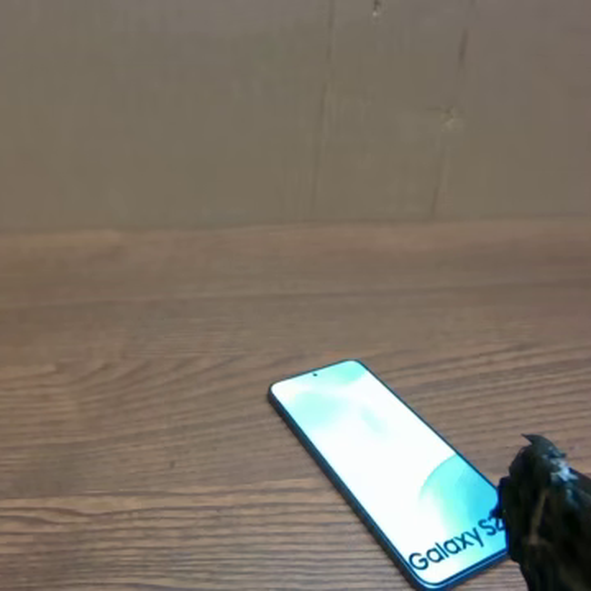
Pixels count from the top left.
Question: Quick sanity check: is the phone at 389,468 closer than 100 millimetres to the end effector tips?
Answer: Nope.

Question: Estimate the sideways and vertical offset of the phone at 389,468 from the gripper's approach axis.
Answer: Right by 98 millimetres / down by 148 millimetres.

